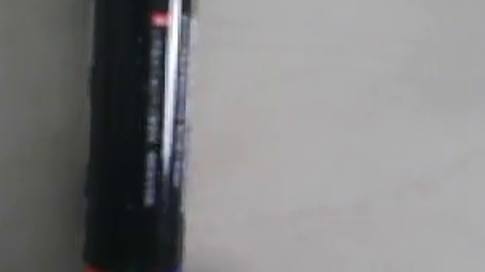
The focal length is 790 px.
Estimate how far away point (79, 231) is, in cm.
12.2
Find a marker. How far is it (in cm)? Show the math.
Position in the image: (138, 168)
Opposite edges: (87, 180), (185, 183)
Apparent size = √((185 - 87)² + (183 - 180)²) = 98 px
Real size ≈ 1.4 cm
Depth = focal length × real size / apparent size = 790 × 1.4 / 98 = 11.3 cm
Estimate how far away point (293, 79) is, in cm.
12.0
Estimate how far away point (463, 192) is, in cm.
13.0
